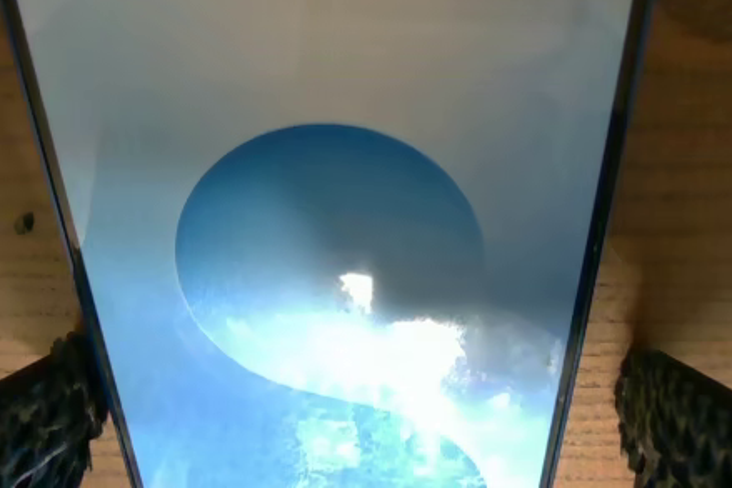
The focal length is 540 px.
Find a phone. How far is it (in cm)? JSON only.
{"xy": [329, 65], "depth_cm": 6.8}
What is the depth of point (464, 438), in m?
0.091
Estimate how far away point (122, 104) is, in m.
0.071
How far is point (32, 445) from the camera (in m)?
0.079
